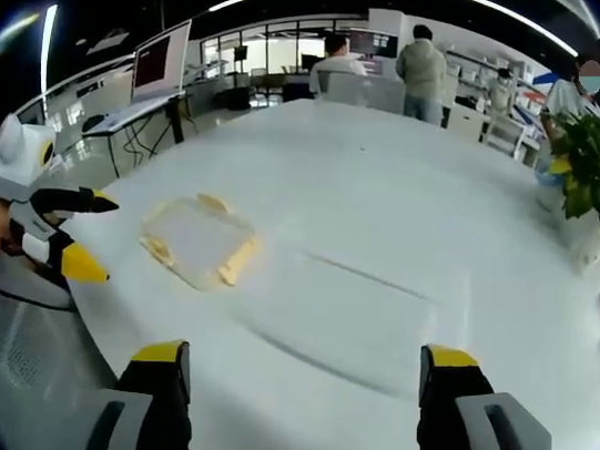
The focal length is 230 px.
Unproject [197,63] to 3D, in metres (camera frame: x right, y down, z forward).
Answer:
(-2.056, -3.359, 3.643)

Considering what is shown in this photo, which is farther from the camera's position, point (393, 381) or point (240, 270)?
point (240, 270)

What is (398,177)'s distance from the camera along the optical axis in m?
0.429

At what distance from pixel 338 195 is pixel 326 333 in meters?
0.229

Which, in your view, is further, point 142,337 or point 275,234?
point 275,234

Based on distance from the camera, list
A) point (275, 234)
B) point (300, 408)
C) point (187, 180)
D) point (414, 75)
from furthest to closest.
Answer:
point (414, 75)
point (187, 180)
point (275, 234)
point (300, 408)

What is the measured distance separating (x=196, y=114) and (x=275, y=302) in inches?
189.97

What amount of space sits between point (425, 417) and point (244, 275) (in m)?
0.217

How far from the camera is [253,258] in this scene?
0.867 ft

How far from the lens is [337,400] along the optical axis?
0.145m

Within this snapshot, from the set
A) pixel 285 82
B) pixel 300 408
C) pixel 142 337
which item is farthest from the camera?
pixel 285 82

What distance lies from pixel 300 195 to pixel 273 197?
42 mm

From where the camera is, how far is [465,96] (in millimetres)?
2426

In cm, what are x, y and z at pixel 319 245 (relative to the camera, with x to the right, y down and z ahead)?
(2.4, 2.5, 28.1)

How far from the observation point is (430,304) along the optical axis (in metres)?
0.212

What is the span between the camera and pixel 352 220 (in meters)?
0.320

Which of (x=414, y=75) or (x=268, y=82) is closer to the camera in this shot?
(x=414, y=75)

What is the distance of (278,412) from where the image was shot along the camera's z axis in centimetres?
13.8

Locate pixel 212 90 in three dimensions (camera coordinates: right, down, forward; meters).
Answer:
(-1.728, -2.732, 3.914)

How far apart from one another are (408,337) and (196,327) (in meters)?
0.203

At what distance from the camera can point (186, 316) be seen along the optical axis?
0.666 feet

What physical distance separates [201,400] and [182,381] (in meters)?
0.111

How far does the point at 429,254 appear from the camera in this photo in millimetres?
269
